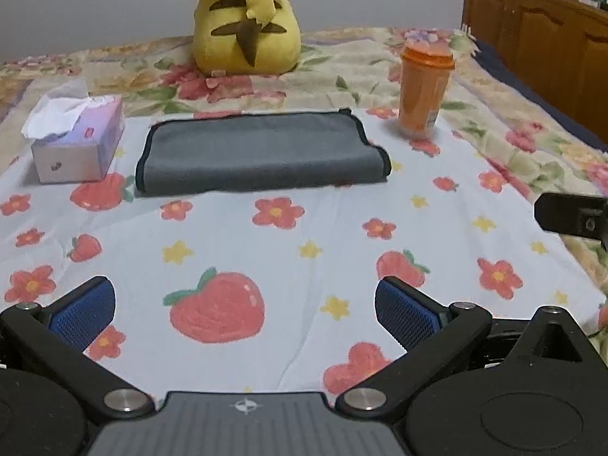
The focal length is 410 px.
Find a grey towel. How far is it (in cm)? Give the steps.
Location: (297, 150)
Opposite edges: (140, 159), (374, 145)
Span in pixels = sqrt((374 - 140)**2 + (159 - 145)**2) = 234 px
Real span ~ 30.5 cm
Distance = focal length * real span / span in pixels = 410 * 30.5 / 234 = 53.4 cm
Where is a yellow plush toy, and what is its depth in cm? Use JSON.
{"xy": [248, 31], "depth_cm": 75.4}
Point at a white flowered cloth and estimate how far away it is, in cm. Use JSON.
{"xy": [242, 292], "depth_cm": 33.6}
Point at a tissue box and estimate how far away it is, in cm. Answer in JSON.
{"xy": [81, 154], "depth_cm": 45.8}
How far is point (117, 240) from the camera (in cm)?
38.9
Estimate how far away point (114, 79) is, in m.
0.86
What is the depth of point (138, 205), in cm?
43.7
